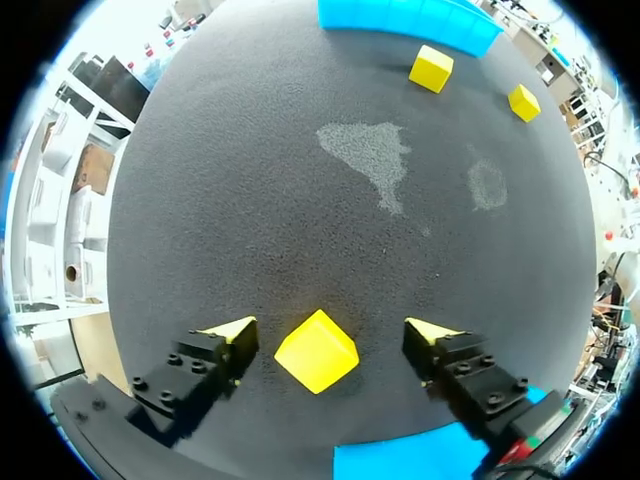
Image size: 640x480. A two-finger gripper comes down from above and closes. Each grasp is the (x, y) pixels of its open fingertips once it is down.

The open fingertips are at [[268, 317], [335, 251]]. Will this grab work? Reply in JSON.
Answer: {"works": false, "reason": "misses"}

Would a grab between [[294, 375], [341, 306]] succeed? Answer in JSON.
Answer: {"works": true}

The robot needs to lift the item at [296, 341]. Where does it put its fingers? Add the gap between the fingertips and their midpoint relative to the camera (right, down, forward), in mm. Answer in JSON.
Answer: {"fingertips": [[252, 323], [382, 359]], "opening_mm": 79, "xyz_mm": [-7, 57, 110]}

